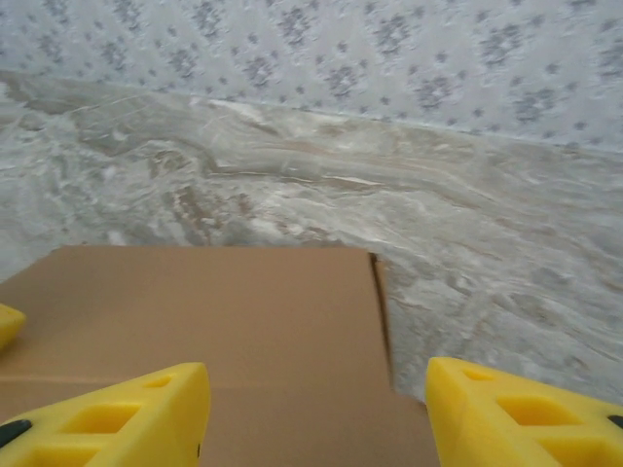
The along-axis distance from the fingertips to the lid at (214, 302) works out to 15 centimeters.
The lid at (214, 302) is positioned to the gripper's left.
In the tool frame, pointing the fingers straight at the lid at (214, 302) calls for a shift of 7 centimeters left and 9 centimeters down.
